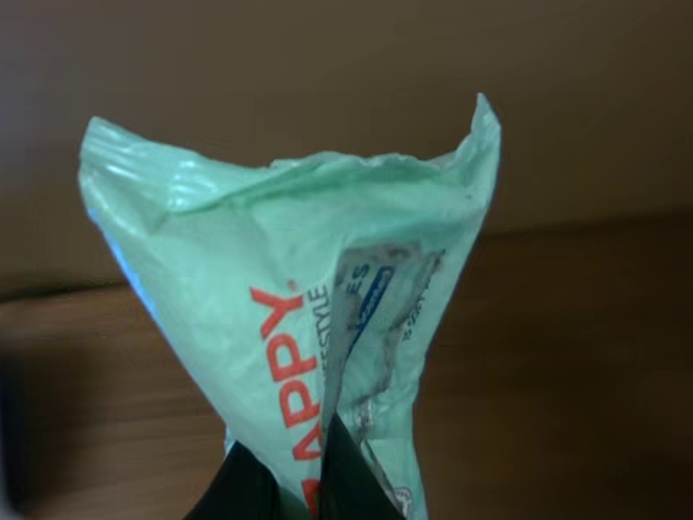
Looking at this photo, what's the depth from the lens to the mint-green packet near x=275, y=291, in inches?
Roughly 2.7 inches

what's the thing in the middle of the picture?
a crumpled plastic packet

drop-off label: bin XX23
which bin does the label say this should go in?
it should go in bin XX23.

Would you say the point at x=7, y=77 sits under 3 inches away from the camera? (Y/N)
N

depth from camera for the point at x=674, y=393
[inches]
Roughly 16.4 inches

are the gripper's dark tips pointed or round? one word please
pointed

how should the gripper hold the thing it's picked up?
keep a gentle but steady grip, since the plastic is soft and crinkly.

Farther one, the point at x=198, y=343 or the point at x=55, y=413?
The point at x=55, y=413

